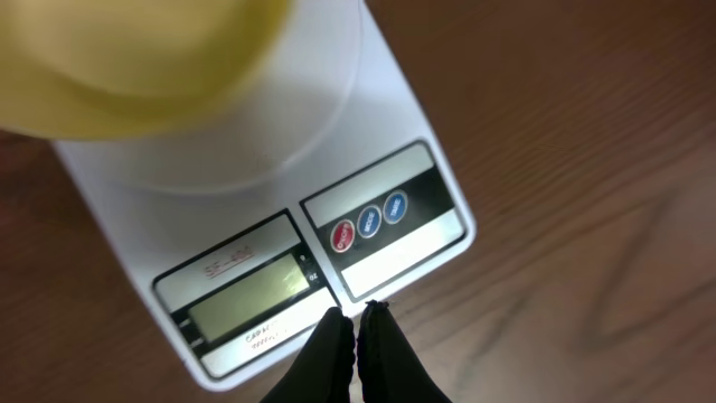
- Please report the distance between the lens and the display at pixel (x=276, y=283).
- 6.5 inches
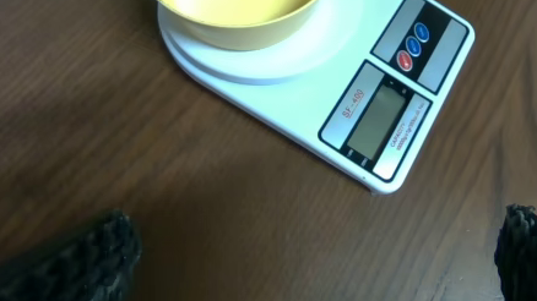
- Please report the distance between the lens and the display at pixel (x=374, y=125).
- 10.2 inches
